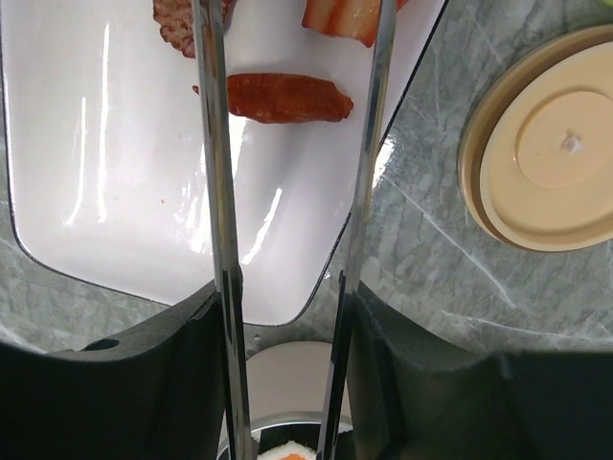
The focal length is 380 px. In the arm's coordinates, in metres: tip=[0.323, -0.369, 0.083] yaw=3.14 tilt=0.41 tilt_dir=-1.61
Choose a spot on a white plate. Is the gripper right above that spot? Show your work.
White plate: pixel (105, 126)
Where the gripper would land: (293, 223)
Gap right in the image ≈ -0.090 m
Gap up in the image ≈ 0.048 m
Image right, in the arm's axes = (cos(yaw), sin(yaw)) = (cos(3.14), sin(3.14)) = (-1.000, 0.002)
Image up, in the arm's axes = (-sin(yaw), cos(yaw)) = (-0.002, -1.000)
Move = gap right × image right + gap up × image up = -0.090 × (-1.000, 0.002) + 0.048 × (-0.002, -1.000) = (0.090, -0.048) m
New position = tip + move = (0.323, -0.369) + (0.090, -0.048) = (0.413, -0.417) m
Distance to move = √(0.090² + (-0.048)²) = 0.102 m
Lined up (within 0.02 m)? 0.102 ≥ 0.02, so no
